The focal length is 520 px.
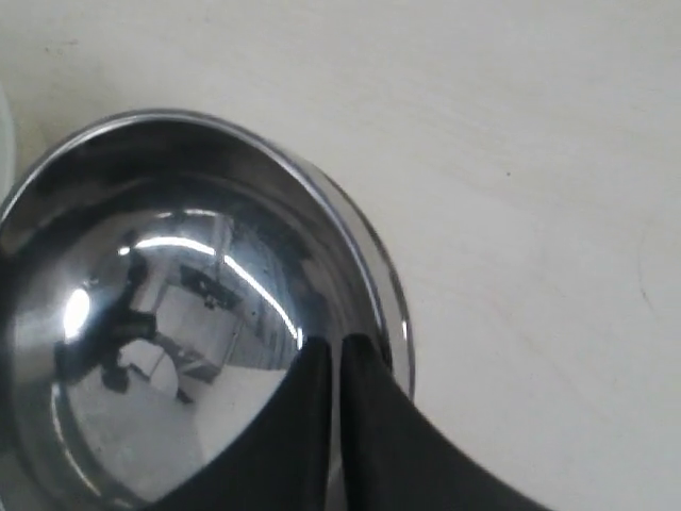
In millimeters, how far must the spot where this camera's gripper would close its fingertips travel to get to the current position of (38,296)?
103

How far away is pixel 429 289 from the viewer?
20.8 centimetres

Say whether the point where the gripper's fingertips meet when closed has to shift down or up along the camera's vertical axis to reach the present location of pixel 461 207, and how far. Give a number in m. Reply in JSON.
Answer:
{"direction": "up", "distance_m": 0.043}

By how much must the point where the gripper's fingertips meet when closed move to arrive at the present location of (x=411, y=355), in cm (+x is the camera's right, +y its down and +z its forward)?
(2.9, 1.6, 8.7)

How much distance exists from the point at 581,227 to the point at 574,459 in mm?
84

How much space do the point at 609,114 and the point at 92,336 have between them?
0.656 ft

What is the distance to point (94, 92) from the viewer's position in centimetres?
25.3

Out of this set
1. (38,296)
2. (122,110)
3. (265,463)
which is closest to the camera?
(265,463)

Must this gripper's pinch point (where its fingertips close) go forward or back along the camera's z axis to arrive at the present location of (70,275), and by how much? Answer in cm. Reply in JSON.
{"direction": "forward", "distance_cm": 4.6}

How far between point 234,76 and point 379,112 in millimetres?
69

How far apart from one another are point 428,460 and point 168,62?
0.227m

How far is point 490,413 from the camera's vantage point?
198 millimetres

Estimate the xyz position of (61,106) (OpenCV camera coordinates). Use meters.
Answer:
(-0.135, -0.062, 0.256)

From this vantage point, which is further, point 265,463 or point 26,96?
point 26,96

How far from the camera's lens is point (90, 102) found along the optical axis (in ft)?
0.830

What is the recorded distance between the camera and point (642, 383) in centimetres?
18.8

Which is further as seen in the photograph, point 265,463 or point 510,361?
point 510,361

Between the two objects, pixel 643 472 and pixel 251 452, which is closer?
pixel 251 452

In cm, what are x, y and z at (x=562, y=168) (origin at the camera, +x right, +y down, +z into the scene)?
(8.5, -2.5, 20.2)

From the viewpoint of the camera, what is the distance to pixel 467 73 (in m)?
0.214

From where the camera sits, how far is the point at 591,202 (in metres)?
0.199

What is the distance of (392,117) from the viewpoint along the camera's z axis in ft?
0.720

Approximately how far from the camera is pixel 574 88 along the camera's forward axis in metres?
0.204

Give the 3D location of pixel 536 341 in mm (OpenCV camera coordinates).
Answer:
(74, 40, 197)

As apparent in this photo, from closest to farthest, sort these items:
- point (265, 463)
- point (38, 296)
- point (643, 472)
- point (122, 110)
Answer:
1. point (265, 463)
2. point (38, 296)
3. point (643, 472)
4. point (122, 110)

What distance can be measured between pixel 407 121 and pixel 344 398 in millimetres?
148

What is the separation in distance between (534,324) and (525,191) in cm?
5.1
